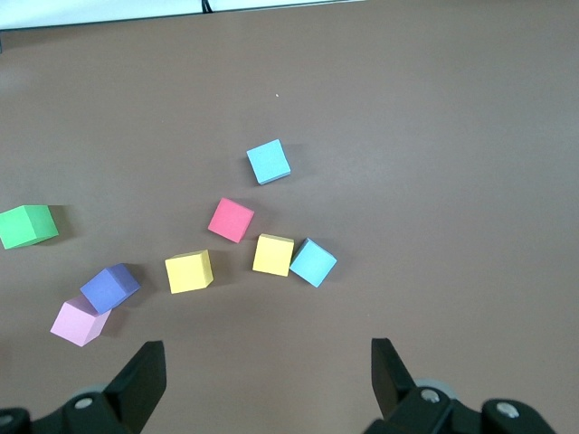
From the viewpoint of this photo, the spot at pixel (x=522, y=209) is sixty-six centimetres away.
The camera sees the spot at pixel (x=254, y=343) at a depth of sixty-seven centimetres.
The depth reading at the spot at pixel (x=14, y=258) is sixty-seven centimetres.
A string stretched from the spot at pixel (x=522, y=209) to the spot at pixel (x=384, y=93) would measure thirty-four centimetres.
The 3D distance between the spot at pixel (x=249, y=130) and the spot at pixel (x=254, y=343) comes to forty centimetres.
